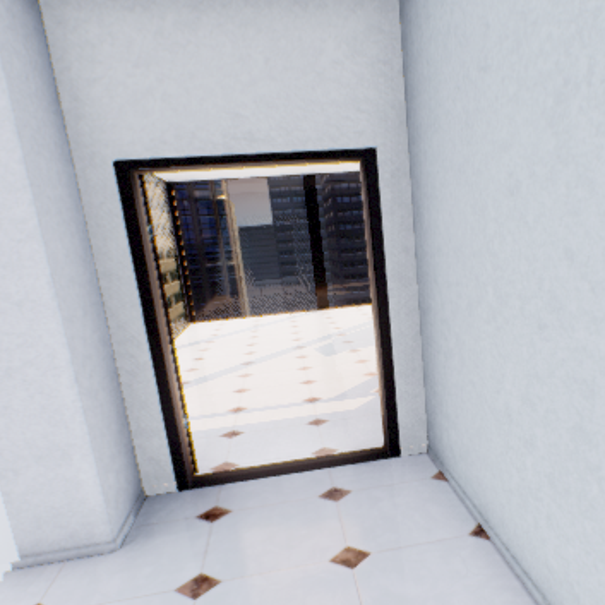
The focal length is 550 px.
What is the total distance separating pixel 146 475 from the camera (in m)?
3.82

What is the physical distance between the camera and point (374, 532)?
2.87 meters

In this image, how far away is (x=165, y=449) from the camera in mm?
3804

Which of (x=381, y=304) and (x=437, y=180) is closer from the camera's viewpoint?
(x=437, y=180)

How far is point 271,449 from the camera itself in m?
4.36

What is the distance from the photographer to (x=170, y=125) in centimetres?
362

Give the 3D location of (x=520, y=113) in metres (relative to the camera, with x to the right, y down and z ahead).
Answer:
(0.80, -0.67, 1.99)

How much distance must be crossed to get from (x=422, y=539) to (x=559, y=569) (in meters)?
0.94

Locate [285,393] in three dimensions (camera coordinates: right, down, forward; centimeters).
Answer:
(-16, 102, 603)

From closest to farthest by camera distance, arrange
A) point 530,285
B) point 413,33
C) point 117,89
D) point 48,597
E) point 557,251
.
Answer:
point 557,251, point 530,285, point 48,597, point 413,33, point 117,89

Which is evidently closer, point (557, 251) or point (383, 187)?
point (557, 251)

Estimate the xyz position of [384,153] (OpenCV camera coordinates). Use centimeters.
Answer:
(56, -94, 368)

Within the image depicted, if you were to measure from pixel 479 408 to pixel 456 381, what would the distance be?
0.36 metres

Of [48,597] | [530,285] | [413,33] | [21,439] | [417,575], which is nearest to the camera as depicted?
[530,285]

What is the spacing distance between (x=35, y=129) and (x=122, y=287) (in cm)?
96

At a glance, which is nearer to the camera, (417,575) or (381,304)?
(417,575)

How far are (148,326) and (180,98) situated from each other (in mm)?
1372

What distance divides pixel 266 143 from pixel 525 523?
268 centimetres

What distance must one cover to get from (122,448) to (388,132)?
2596 mm

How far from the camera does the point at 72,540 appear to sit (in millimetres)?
3108

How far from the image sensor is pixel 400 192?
3.70 meters

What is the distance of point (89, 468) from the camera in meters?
3.07

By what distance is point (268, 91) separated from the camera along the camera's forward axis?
3.62m
